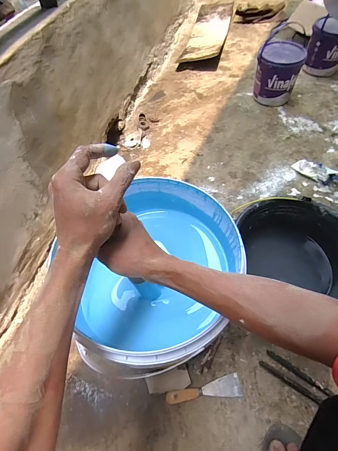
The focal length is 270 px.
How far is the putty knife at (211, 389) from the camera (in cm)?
62.2
